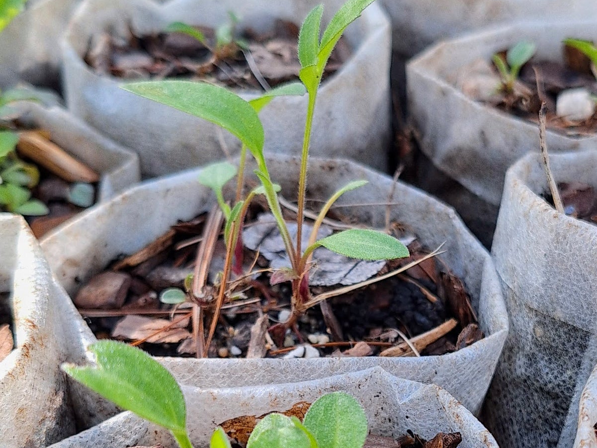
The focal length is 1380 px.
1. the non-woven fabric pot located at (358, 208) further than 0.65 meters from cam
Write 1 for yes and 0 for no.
0
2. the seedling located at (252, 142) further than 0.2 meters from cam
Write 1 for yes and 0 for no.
1
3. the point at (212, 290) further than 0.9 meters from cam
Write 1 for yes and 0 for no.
0
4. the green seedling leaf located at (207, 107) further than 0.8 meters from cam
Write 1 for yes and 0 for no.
0
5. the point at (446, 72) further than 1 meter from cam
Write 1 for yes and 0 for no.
0
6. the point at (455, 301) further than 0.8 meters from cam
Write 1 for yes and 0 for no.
0
